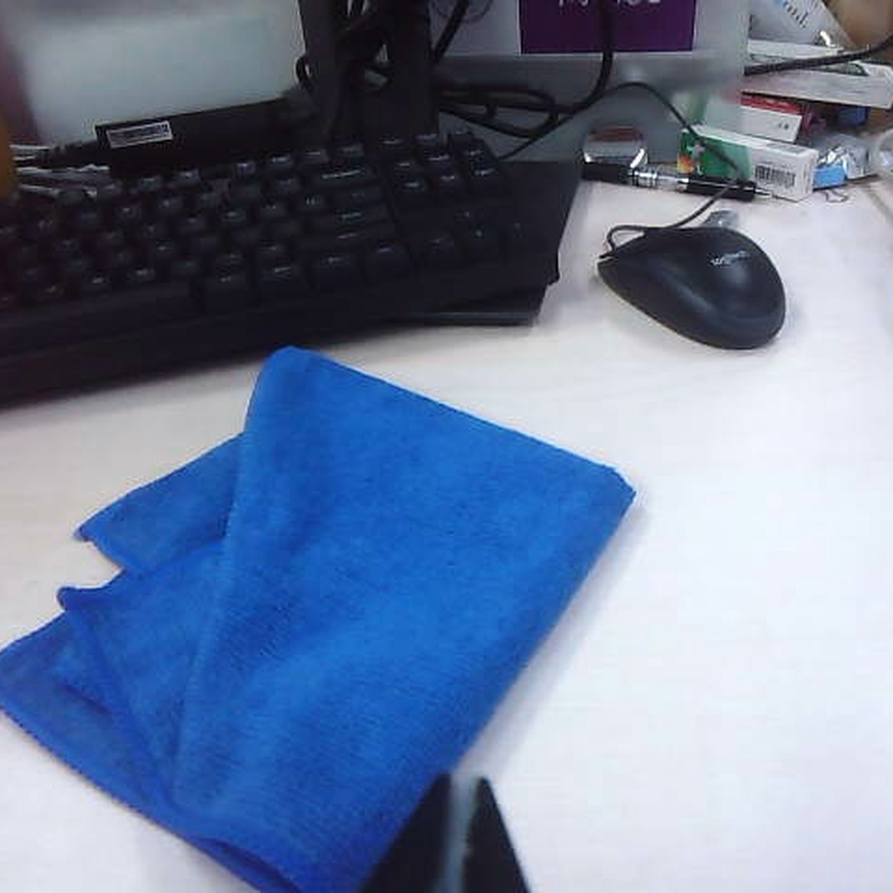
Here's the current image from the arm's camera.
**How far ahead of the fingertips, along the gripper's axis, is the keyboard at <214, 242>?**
approx. 13.1 inches

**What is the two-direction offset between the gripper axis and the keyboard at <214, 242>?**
left: 5.9 inches, then down: 1.2 inches

